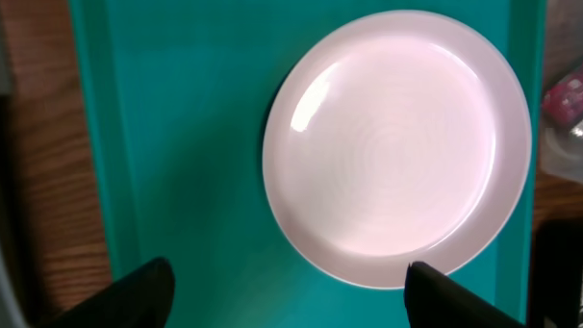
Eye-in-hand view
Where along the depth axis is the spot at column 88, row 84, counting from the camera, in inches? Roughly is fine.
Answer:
about 7 in
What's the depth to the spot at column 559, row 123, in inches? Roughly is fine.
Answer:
about 9 in
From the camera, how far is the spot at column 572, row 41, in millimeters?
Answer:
about 206 mm
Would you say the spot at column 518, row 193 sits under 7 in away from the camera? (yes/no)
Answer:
no
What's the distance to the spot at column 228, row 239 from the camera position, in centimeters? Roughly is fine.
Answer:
about 22 cm
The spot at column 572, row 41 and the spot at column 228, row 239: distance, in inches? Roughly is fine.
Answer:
about 11 in
